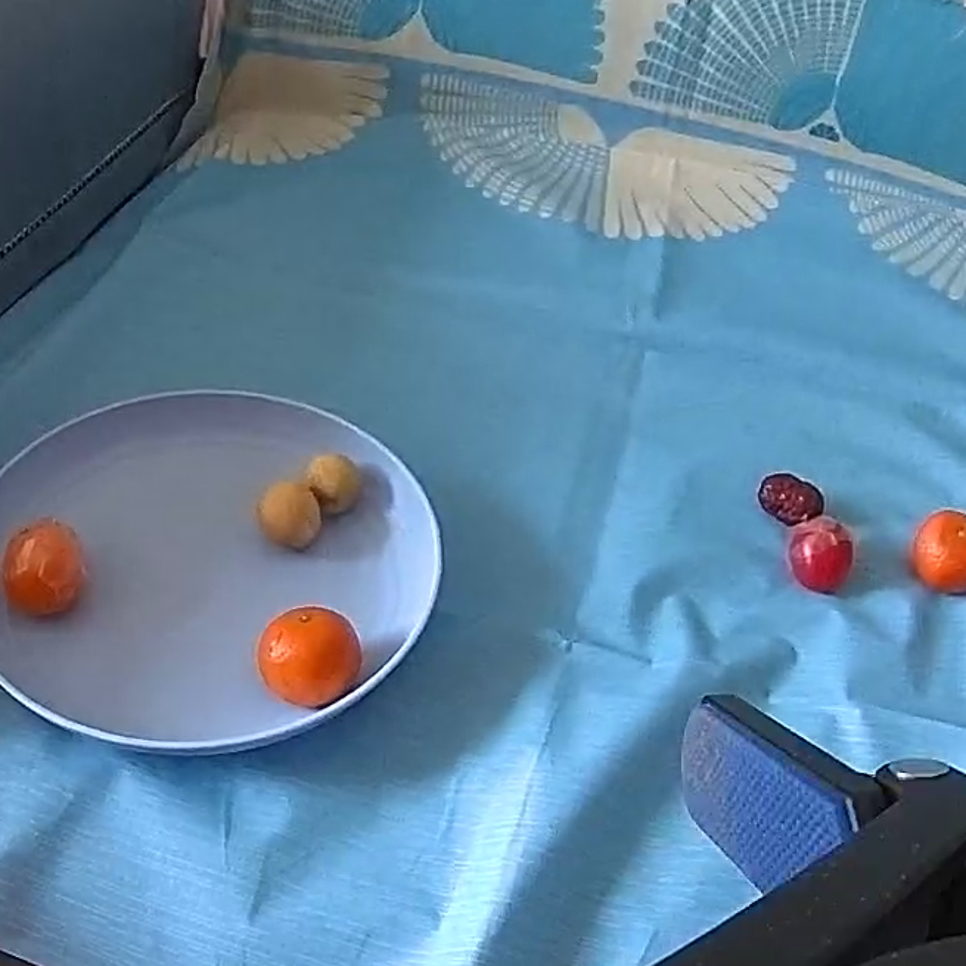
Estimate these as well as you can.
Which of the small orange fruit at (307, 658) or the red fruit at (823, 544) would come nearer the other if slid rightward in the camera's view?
The small orange fruit.
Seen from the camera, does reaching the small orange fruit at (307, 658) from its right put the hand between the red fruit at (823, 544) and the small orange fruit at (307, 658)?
Yes.
